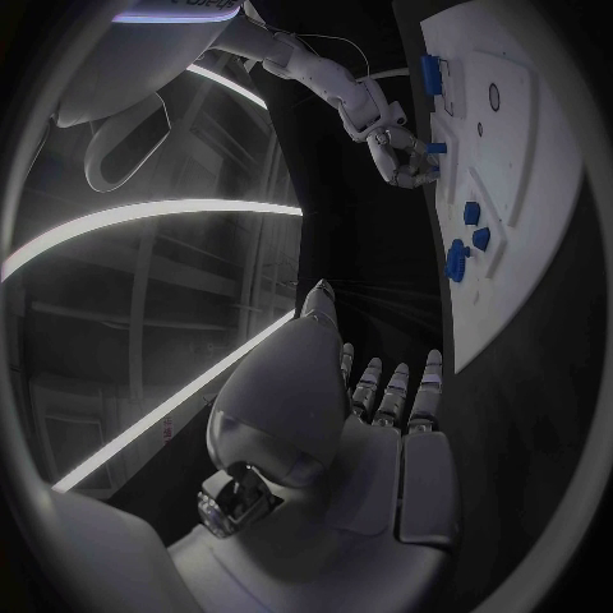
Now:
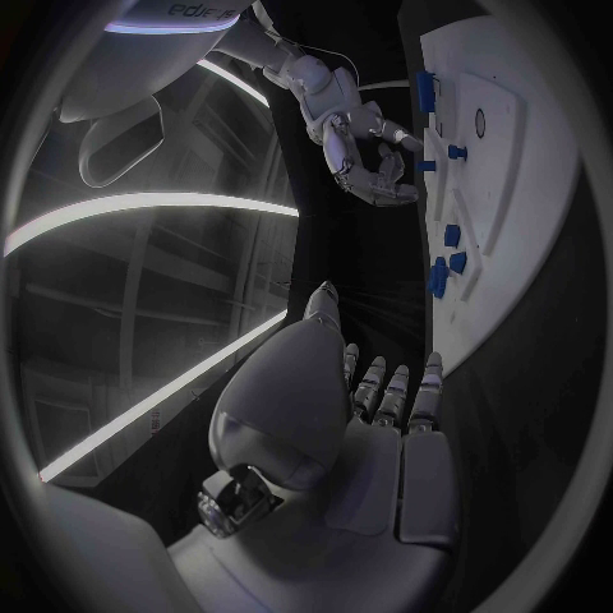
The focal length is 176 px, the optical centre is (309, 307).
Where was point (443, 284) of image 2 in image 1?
[462, 266]
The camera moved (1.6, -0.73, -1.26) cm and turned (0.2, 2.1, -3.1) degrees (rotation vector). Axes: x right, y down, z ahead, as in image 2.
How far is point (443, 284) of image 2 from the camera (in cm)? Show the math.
Match in image 1: (462, 266)
Lens distortion: too large to triangulate
Depth by eye ≈ 20.1 cm
